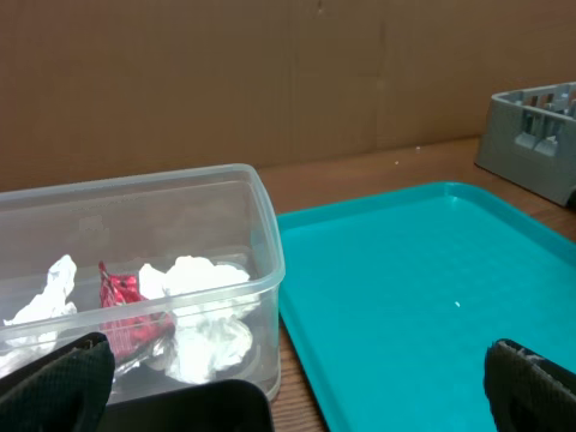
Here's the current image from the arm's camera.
As far as I can tell, the tub near (216, 198) is 14.6 in from the camera.
Given point (301, 67) and the teal tray near (396, 336), the farther one from the lens is point (301, 67).
From the viewpoint of this photo, point (126, 388) is 10.3 in away.
Depth-wise, of point (10, 370) and point (39, 132), the nearer is point (10, 370).
Point (249, 30) appears at a camera distance of 20.7 in.
From where the picture was taken, point (385, 325) is about 12.6 in away.
Point (133, 329) lies at roughly 8.7 in from the camera.
